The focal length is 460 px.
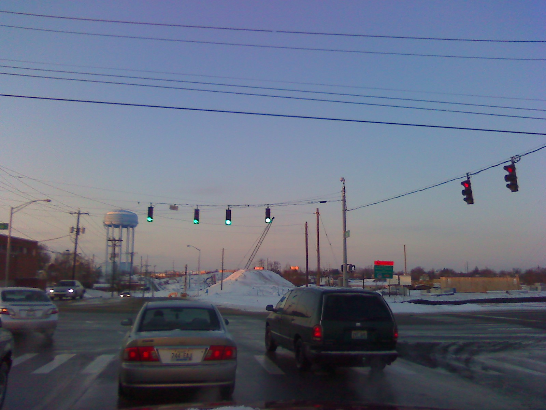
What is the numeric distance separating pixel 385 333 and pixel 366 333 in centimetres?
42

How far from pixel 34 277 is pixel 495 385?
208 ft

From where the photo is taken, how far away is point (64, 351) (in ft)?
39.2

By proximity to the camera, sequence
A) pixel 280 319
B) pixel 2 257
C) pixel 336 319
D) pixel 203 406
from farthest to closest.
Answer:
pixel 2 257 → pixel 280 319 → pixel 336 319 → pixel 203 406

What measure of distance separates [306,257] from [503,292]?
27.4 m

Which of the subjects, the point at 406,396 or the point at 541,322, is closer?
the point at 406,396

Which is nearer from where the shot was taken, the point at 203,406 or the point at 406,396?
the point at 203,406

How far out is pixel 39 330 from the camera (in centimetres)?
1362

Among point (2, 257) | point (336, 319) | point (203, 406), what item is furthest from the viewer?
point (2, 257)

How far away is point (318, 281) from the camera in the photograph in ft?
121

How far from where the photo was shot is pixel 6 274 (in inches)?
1750

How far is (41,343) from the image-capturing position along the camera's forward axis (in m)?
13.3

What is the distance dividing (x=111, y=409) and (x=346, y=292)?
5.15m

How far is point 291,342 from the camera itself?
10445 mm

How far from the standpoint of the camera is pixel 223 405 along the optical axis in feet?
16.0

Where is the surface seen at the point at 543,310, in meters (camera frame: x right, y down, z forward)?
(18.25, 7.10, 31.27)

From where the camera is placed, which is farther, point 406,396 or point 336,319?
point 336,319

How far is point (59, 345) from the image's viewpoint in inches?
511

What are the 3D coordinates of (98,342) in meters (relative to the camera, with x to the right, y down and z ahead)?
(-5.24, 4.11, 13.88)

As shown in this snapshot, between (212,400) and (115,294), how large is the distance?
67102 mm

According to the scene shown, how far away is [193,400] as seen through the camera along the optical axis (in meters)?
6.93

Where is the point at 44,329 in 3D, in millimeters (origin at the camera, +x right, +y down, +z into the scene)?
(-6775, 3699, 13742)

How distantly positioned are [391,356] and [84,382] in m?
5.84
